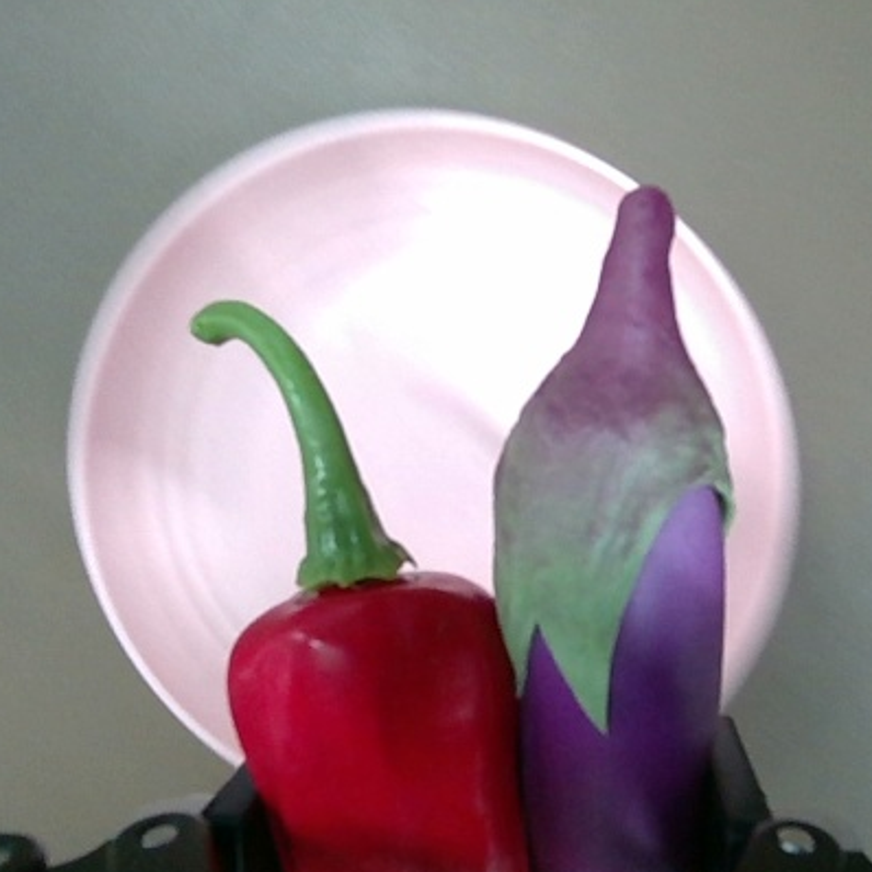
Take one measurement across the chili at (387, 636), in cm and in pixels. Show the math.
Real size ≈ 3.8 cm
Edges: (232, 652), (498, 625)
Apparent size = √((498 - 232)² + (652 - 625)²) = 267 px
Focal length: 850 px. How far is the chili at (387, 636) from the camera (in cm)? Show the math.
Distance = focal length · real size / apparent size = 850 · 3.8 / 267 = 12.1 cm
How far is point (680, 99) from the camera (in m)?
0.244
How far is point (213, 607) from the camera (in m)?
0.257
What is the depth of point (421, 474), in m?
0.251
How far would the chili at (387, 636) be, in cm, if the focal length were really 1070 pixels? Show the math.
Distance = focal length · real size / apparent size = 1070 · 3.8 / 267 = 15.2 cm
